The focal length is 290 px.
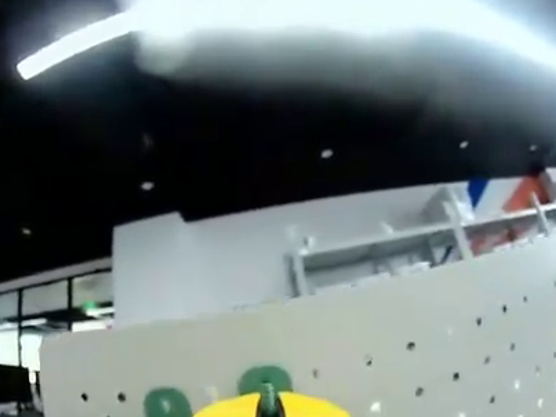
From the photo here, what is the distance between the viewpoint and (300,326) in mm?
134

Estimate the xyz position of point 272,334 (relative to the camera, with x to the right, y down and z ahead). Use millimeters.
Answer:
(-2, 60, 132)

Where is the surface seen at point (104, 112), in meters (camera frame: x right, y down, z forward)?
(-1.212, -0.738, 1.761)

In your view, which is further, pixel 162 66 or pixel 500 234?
pixel 500 234

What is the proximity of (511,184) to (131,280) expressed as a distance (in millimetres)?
5063

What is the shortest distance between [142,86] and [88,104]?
0.419 metres

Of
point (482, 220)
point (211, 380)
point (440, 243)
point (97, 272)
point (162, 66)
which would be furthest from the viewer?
point (97, 272)

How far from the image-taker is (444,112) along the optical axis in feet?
7.618

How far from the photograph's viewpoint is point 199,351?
12.7 centimetres

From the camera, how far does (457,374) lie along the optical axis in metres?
0.121

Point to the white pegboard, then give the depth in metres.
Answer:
(482, 362), 0.123 metres

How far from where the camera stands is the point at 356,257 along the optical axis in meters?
2.519

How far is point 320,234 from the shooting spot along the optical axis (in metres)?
2.892

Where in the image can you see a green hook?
(265, 392)

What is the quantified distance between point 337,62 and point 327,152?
0.885 meters

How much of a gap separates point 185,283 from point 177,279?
0.281 feet

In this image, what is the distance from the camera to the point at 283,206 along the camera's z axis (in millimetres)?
3039

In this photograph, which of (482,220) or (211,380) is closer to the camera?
(211,380)

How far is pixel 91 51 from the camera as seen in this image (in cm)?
136.3
